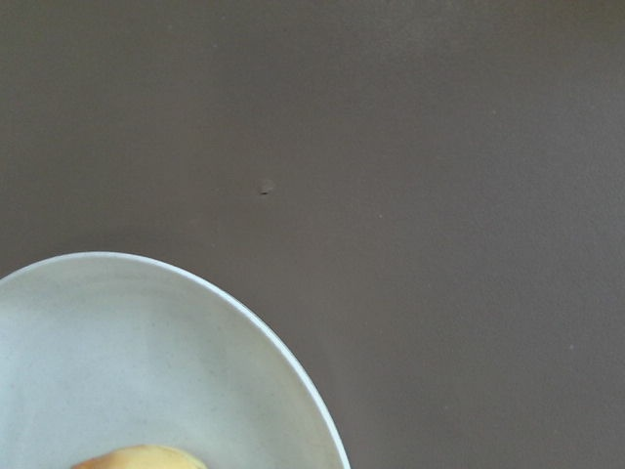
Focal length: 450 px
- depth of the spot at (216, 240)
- Close to 19.0 centimeters.
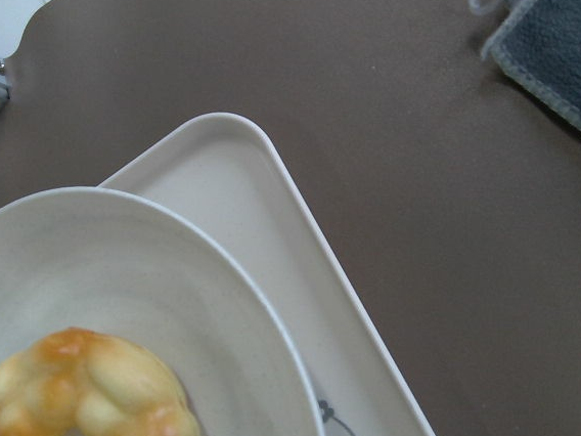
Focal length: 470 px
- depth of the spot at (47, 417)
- Close to 17.4 centimeters.
